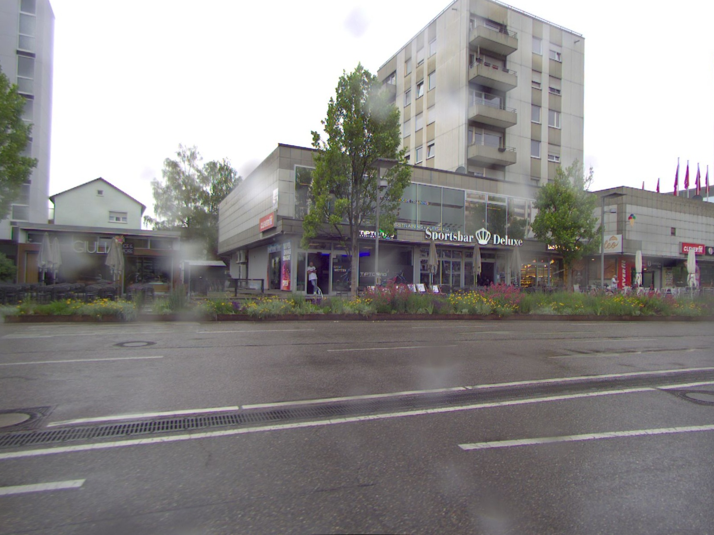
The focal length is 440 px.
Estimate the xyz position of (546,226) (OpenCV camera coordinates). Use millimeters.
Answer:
(12414, -2546, 28508)

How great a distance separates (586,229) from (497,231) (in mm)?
7560

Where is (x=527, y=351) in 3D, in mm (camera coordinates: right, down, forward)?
(3390, 1613, 8657)

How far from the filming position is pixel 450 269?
35382 mm

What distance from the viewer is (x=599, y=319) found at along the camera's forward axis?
605 inches

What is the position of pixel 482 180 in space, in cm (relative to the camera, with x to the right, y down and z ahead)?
(849, -565, 2969)

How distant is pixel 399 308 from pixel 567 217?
16.6 m

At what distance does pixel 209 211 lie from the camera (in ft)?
231

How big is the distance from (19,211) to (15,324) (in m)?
23.9

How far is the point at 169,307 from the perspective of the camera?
527 inches

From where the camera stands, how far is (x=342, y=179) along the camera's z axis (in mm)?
19748

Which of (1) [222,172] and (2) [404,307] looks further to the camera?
(1) [222,172]

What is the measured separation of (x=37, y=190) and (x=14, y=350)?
28.5 meters

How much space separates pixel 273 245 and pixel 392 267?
736 cm

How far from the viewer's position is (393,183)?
2146 centimetres

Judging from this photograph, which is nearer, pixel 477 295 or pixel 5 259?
pixel 477 295

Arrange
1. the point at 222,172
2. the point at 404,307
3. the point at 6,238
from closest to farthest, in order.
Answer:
the point at 404,307, the point at 6,238, the point at 222,172

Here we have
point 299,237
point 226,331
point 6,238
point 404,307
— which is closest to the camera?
point 226,331

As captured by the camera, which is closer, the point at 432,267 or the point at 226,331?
the point at 226,331

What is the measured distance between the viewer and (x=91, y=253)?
34073 millimetres

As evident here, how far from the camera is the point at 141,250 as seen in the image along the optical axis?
28892 mm

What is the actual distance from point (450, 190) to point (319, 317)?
17.5 meters

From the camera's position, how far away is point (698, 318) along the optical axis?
16.5 metres
